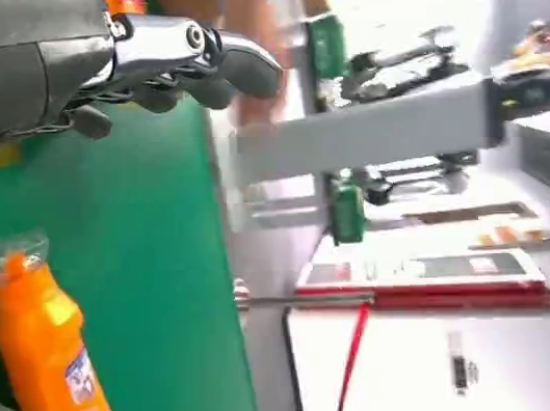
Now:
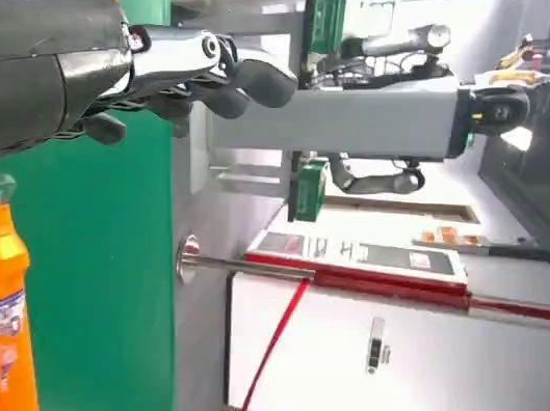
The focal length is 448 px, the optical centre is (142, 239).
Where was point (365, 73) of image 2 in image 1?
[380, 84]
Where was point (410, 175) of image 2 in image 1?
[453, 174]
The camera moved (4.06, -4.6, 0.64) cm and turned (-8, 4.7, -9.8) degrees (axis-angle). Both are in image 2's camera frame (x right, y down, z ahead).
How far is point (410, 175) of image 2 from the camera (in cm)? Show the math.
Match in image 1: (453, 174)
Lens distortion: small
Corrected for the turn = (453, 174) rotated by (8, -4.7, 9.8) degrees = (419, 164)
Disparity in y = 164 - 175 = -11 px
Pixels from centre = 164 - 239 = -75 px
Depth = (focal length × move down - pixels from centre × move ahead) / disparity = (448 × (-4.6) - (-75) × 0.64) / (-11) = (-2060.8 - (-48)) / (-11) = -2012.8 / (-11) = 183.0 cm
